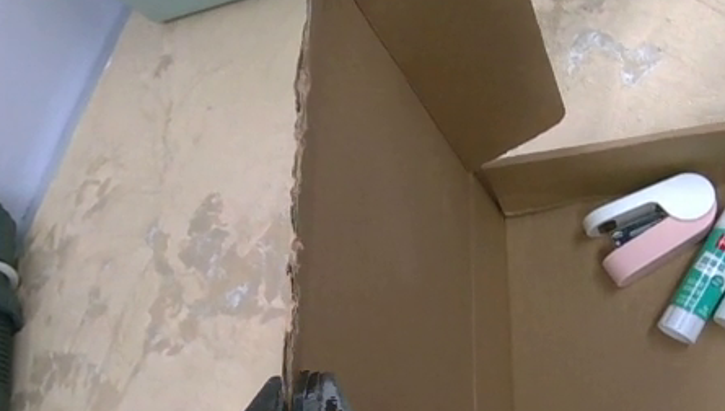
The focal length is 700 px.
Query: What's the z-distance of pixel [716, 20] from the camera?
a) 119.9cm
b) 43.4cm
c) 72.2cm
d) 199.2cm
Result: b
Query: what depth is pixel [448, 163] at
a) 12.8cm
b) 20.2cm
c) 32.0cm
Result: c
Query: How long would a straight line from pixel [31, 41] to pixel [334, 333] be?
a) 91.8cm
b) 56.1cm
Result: b
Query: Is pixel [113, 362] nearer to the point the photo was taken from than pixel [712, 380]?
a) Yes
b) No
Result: b
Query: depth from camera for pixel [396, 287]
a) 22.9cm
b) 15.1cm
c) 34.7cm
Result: a
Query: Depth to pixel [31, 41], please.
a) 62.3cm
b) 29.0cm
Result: a
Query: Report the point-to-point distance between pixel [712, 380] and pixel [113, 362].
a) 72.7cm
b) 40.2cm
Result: b
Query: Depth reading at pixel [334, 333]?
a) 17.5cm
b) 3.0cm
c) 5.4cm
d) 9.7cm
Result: a
